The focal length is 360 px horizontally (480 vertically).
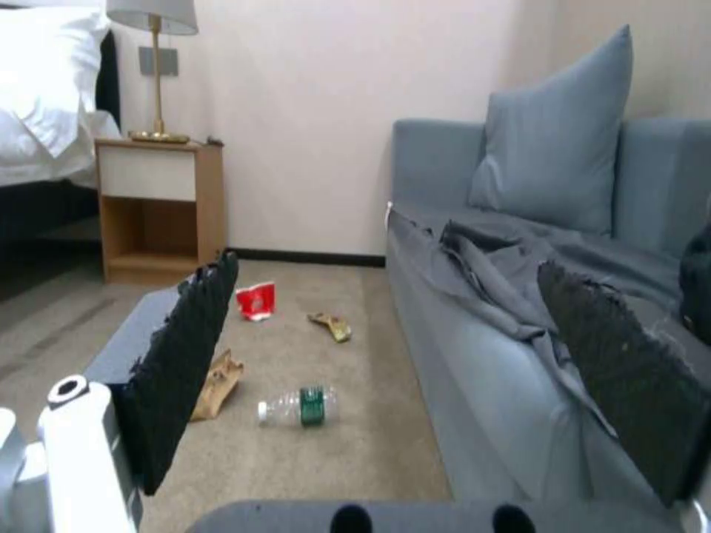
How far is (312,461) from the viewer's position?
2.485 ft

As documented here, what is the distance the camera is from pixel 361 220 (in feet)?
6.21

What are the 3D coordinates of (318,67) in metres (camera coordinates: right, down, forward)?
(-0.191, -0.730, 1.758)

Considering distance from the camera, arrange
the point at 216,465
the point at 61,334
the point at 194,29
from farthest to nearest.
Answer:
the point at 194,29 > the point at 61,334 > the point at 216,465

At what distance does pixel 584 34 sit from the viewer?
4.974 feet

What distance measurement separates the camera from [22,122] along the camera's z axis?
111.6cm

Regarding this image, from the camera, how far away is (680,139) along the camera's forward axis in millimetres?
954

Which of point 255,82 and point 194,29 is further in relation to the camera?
point 255,82

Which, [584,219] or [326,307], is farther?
[326,307]

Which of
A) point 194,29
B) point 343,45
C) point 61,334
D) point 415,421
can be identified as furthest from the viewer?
point 343,45

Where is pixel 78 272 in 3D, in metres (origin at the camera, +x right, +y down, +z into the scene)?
(-1.219, 0.020, 1.563)

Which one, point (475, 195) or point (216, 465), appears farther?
point (475, 195)

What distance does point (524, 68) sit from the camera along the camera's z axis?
70.29 inches

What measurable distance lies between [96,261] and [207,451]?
4.389 ft

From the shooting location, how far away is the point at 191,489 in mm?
674

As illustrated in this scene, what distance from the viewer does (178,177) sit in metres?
1.42

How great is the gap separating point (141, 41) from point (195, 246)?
765mm

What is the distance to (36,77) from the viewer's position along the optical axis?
1.18 metres

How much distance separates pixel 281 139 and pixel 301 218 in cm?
31.3

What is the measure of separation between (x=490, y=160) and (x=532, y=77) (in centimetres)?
51.7

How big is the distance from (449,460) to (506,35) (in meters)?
1.64

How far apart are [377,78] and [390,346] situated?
1056mm

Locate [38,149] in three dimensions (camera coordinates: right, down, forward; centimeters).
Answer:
(-102.4, -28.1, 115.0)
